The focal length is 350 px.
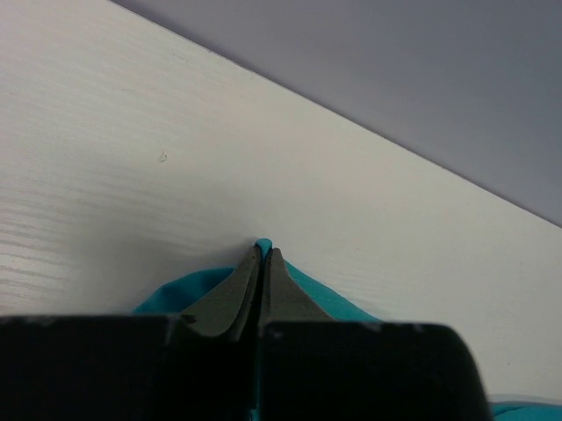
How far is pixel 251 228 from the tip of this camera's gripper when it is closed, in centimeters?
1.5

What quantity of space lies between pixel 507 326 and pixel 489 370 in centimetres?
3.4

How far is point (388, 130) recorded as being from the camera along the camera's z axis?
0.204 m

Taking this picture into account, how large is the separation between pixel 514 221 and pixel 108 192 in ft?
0.873

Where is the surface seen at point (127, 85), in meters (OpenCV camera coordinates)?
(-0.062, -0.052, 0.139)

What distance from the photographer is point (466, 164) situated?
23.3 cm

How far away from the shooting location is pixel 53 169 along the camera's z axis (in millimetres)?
125

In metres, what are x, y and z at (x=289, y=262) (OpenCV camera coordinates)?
(0.005, 0.023, 0.163)

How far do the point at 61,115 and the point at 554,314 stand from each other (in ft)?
1.121

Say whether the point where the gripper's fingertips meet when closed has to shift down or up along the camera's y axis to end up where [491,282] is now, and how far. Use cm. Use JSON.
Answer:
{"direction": "down", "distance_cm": 2.9}

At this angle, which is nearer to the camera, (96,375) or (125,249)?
(96,375)

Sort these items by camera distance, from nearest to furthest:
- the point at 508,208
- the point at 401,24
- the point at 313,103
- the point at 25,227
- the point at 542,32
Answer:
the point at 25,227 → the point at 313,103 → the point at 401,24 → the point at 508,208 → the point at 542,32

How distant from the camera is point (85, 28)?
0.440 ft

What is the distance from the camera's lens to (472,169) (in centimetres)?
23.5

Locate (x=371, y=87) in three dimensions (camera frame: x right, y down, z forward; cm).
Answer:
(5.3, -7.4, 20.0)

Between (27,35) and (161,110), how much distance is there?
0.052 m

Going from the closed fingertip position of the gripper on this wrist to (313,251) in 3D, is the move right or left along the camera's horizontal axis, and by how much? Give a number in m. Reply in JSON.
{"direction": "right", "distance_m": 0.022}

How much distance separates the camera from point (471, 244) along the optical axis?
8.92 inches

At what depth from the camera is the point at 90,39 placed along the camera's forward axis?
0.135 metres

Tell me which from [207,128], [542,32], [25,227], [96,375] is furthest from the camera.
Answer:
[542,32]

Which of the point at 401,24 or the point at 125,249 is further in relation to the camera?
the point at 401,24

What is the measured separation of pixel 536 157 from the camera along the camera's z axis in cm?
26.9

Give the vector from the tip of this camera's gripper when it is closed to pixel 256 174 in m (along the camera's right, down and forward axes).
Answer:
(-0.005, -0.036, 0.012)

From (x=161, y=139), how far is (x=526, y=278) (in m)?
0.267

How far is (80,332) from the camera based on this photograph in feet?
0.106

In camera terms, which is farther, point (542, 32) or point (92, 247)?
point (542, 32)
